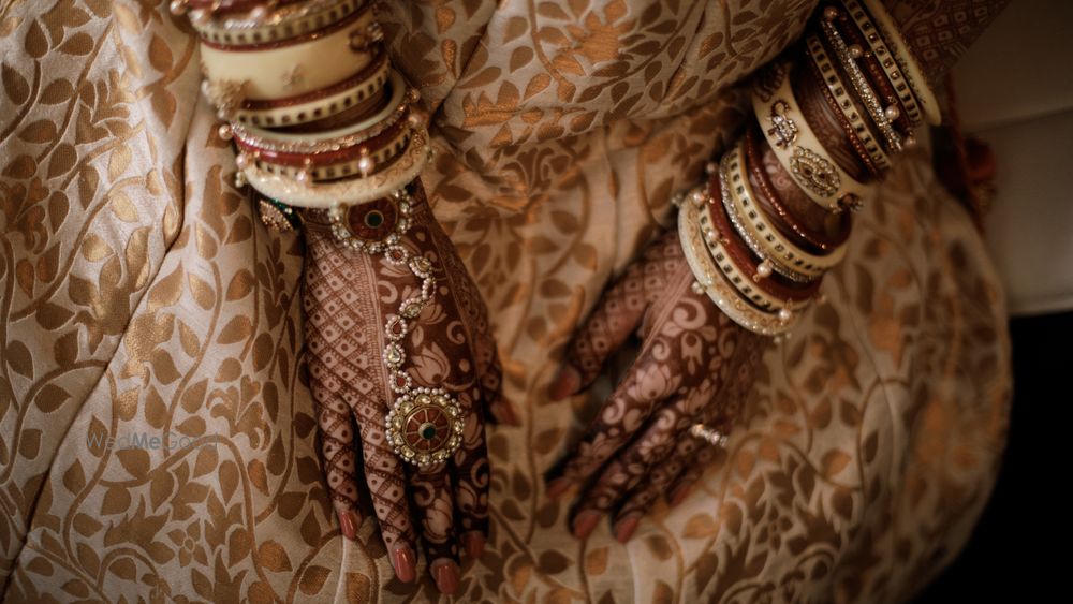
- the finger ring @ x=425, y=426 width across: 3.5 centimetres.
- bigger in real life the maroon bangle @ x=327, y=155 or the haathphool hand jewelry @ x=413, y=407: The haathphool hand jewelry.
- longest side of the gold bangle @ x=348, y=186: 7.1 centimetres.
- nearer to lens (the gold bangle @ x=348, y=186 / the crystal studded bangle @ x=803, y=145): The gold bangle.
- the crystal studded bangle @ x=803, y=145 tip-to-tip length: 7.2 centimetres.
